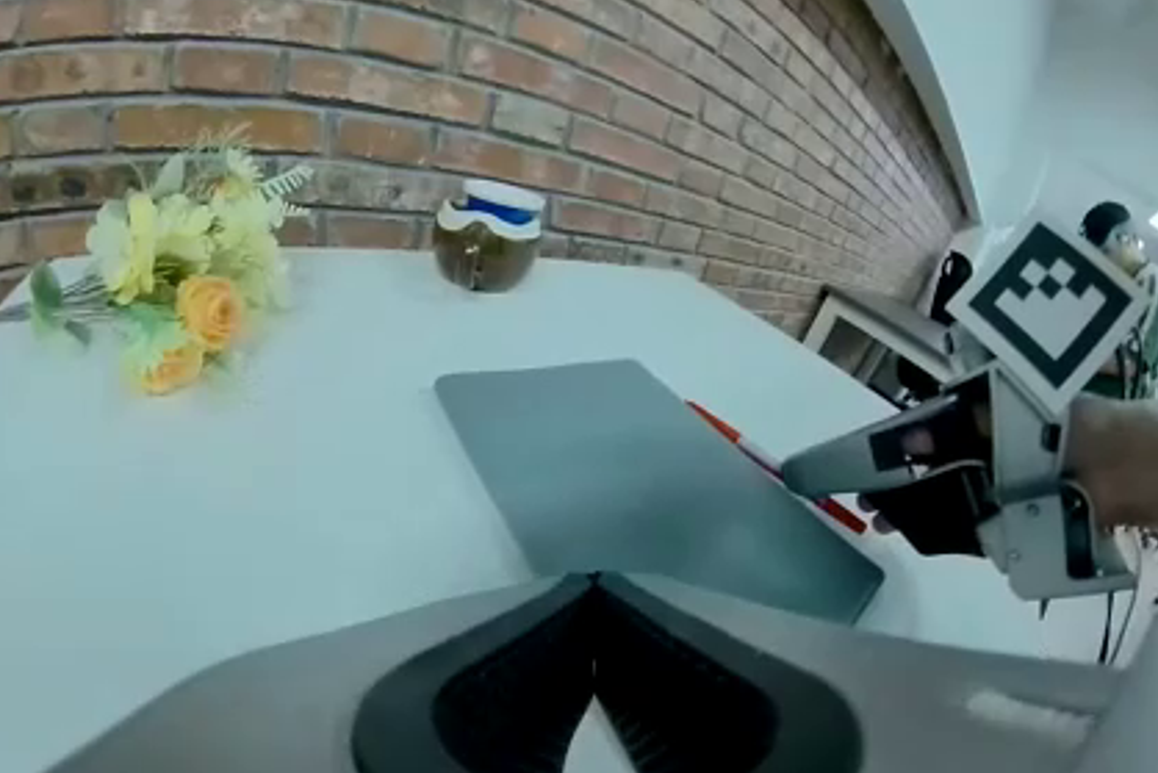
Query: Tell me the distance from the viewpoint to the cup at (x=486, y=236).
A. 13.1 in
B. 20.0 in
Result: A.
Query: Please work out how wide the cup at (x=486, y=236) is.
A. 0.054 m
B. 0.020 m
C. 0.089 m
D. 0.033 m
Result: C.
